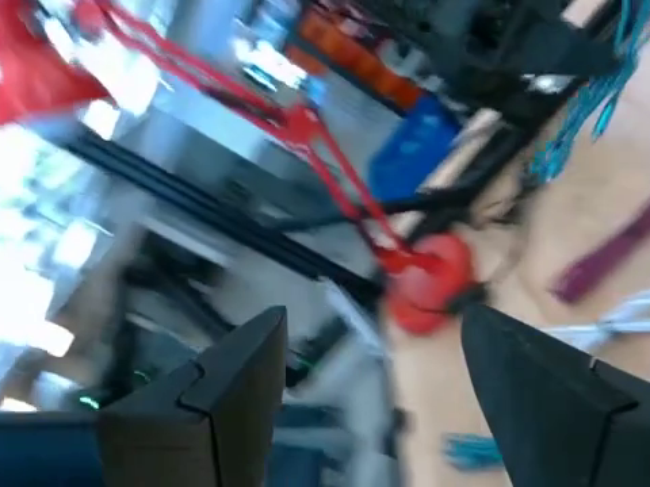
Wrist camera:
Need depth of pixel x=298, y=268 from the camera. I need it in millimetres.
689 millimetres.
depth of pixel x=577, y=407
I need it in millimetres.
63 millimetres.
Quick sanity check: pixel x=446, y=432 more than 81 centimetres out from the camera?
Nope.
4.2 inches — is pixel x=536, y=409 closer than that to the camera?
Yep.
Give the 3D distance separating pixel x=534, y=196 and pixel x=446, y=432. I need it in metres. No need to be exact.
0.29 metres.
